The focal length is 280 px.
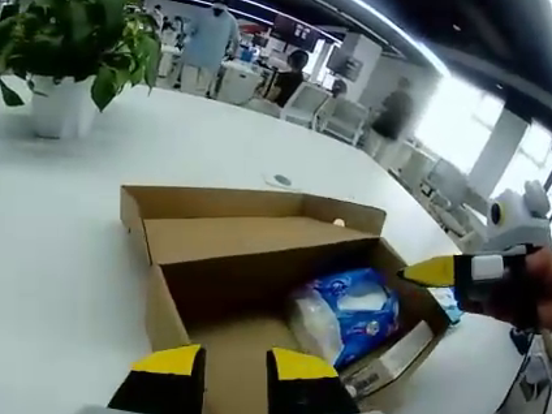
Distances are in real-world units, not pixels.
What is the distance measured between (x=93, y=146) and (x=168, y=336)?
1.356 feet

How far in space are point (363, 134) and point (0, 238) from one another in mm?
3699

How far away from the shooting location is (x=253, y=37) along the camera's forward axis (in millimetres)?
5275

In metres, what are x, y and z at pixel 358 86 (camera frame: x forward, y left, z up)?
(5.339, -1.844, 2.578)

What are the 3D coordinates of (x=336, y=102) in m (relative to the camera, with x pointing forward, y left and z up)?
(3.032, -0.741, 1.231)

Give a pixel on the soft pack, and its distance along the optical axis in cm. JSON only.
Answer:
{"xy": [348, 310], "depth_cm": 26.4}

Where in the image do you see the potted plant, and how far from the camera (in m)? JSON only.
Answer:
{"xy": [74, 46], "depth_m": 0.272}

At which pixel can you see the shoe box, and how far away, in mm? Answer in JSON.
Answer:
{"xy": [263, 274], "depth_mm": 244}

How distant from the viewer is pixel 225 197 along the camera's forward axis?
362 mm

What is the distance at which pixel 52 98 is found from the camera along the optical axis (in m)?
0.325

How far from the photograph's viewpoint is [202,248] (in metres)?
0.213

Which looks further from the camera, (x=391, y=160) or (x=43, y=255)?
(x=391, y=160)

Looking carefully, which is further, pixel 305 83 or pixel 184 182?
pixel 305 83

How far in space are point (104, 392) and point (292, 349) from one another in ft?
0.605

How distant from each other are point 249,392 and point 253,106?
2.858m

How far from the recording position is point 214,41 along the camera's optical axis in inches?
87.27

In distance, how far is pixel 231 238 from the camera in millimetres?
254

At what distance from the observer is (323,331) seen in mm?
253

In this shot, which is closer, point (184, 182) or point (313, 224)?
point (313, 224)

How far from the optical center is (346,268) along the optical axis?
316 millimetres
